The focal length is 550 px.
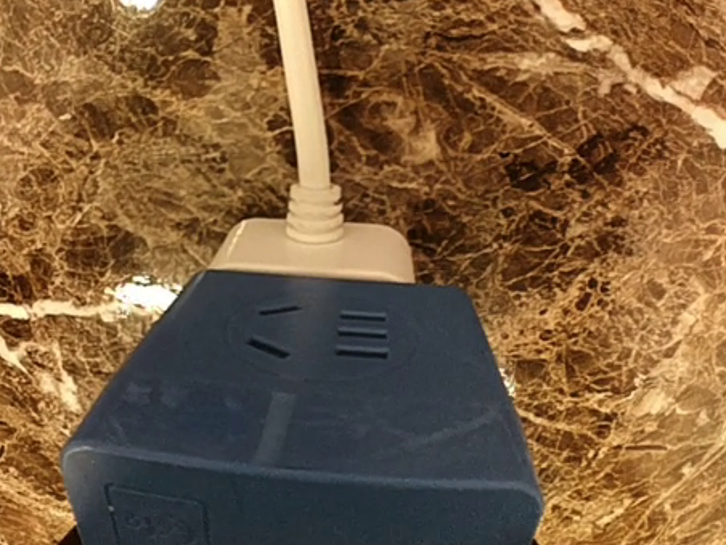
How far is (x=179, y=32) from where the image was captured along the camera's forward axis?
12.3 centimetres

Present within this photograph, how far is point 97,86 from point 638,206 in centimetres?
14.8

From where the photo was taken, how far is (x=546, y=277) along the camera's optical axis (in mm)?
144

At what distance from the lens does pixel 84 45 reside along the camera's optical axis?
124mm

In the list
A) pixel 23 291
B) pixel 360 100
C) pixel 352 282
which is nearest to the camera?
pixel 352 282

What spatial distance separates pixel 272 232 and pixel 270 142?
2.3 cm

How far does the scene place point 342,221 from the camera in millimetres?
140

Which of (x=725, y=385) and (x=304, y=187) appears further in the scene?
(x=725, y=385)

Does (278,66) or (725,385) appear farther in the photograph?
(725,385)

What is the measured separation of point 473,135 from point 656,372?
93 millimetres

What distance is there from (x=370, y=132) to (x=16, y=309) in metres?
0.128

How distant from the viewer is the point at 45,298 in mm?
154

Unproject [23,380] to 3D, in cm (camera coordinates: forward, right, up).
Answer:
(16.8, -12.0, -4.0)

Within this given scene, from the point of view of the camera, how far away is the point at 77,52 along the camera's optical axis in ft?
0.410

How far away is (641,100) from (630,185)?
0.022m

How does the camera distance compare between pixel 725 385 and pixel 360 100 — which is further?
pixel 725 385

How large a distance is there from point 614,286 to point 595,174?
3.3 cm

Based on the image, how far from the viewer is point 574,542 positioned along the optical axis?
0.183 meters

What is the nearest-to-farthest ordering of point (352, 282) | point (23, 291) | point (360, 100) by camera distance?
point (352, 282) < point (360, 100) < point (23, 291)

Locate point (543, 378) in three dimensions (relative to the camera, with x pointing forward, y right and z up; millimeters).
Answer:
(155, 54, -31)

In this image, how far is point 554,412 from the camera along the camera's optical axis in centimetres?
16.0

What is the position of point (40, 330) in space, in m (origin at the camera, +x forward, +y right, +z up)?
(0.159, -0.105, -0.020)

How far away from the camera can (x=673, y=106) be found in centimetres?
12.4
